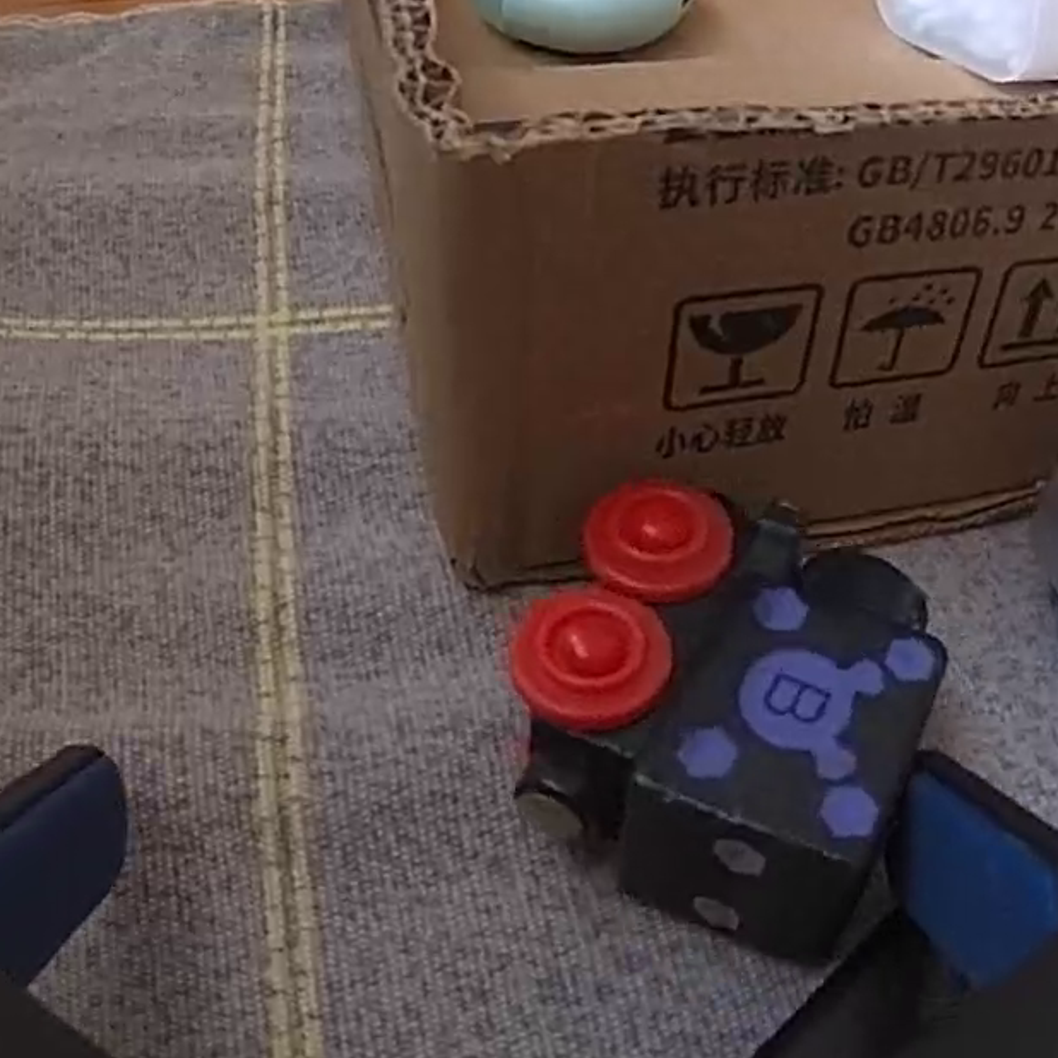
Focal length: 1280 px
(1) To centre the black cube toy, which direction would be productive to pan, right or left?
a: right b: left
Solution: a
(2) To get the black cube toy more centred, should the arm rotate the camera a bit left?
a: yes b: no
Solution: b
